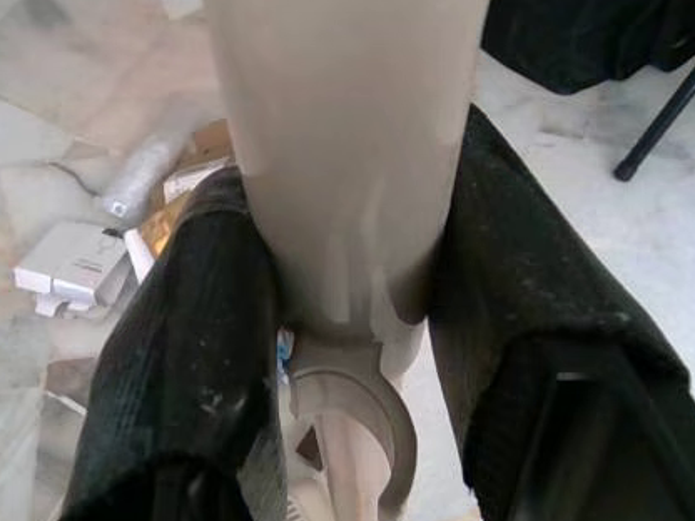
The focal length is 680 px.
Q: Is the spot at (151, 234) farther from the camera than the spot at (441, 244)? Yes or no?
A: yes
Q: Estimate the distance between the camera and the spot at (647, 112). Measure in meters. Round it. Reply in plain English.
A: The distance between the lens and the spot at (647, 112) is 1.05 m.
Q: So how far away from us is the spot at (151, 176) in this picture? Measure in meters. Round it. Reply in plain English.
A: The distance from the camera to the spot at (151, 176) is 0.94 m.
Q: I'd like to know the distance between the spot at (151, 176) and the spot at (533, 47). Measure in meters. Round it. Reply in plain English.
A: distance from the spot at (151, 176) to the spot at (533, 47) is roughly 0.60 m
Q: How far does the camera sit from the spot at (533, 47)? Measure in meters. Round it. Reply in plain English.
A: The picture puts the spot at (533, 47) at a depth of 1.03 m.
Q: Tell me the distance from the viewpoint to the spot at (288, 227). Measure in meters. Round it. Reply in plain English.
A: From the lens, the spot at (288, 227) is about 0.07 m away.
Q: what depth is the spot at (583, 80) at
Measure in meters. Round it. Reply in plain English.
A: The z-distance from the camera to the spot at (583, 80) is 1.05 m.
